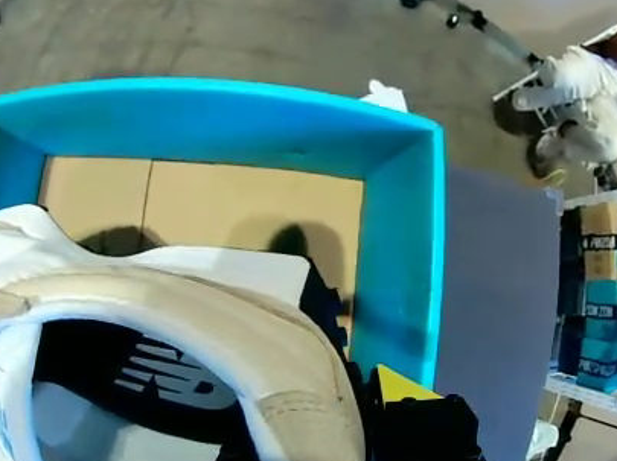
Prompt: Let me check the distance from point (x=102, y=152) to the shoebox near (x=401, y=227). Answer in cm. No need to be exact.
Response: approx. 28 centimeters

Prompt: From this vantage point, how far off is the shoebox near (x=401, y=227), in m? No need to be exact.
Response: approx. 0.22 meters

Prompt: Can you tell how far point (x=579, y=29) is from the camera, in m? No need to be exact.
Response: approx. 0.96 meters

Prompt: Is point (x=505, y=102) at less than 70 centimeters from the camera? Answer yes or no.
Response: no

